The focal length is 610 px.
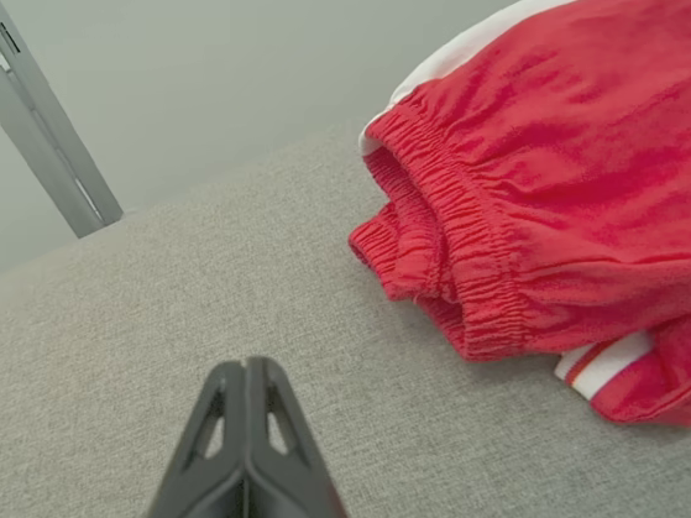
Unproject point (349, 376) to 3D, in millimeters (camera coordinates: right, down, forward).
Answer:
(2, 46, 240)

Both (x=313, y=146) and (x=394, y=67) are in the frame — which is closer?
(x=313, y=146)

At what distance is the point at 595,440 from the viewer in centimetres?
19.7

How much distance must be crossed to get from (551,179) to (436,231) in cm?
4.1

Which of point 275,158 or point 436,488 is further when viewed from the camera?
point 275,158

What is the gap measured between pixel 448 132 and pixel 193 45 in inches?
21.36

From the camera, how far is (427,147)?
0.814 ft

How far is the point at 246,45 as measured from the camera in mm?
726

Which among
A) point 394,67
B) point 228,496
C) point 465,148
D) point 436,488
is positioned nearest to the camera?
point 228,496

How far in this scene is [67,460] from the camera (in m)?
0.240

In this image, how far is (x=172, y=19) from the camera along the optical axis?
2.270 ft

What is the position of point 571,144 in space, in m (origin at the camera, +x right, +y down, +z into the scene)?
(0.075, -0.038, 0.229)

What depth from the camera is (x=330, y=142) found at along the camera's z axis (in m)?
0.438

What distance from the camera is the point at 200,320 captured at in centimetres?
29.4

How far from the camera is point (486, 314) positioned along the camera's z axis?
207mm

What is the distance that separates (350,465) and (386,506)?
0.78 inches

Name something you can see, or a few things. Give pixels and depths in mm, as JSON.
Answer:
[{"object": "garment", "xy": [669, 169], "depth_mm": 222}]

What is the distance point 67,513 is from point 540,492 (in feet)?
0.565
